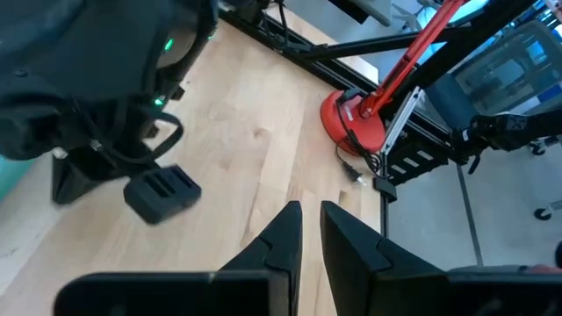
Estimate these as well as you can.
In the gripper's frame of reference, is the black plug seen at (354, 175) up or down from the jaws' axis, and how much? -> 0.143 meters down
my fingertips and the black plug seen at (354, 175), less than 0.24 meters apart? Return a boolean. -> false
